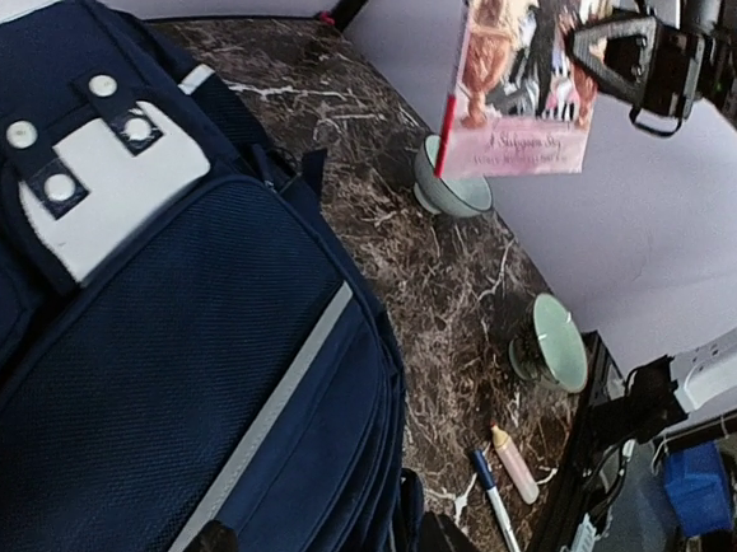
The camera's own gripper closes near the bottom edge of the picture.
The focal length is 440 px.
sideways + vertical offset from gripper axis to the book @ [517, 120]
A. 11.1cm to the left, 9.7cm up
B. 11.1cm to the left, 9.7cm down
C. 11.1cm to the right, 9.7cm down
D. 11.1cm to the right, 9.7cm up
D. 11.1cm to the right, 9.7cm up
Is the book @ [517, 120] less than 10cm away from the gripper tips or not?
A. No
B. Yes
A. No
